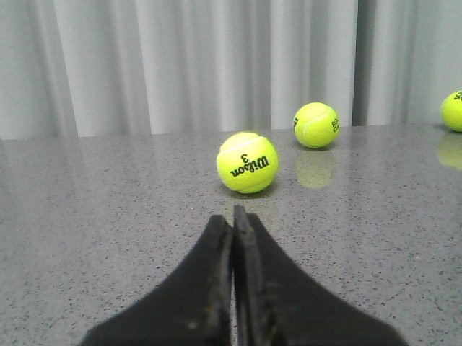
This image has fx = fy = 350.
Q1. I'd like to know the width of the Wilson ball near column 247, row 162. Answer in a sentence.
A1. Width-wise, the Wilson ball near column 247, row 162 comes in at 6.6cm.

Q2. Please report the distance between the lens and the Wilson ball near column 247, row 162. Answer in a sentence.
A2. Looking through the camera, the Wilson ball near column 247, row 162 is about 36.3cm away.

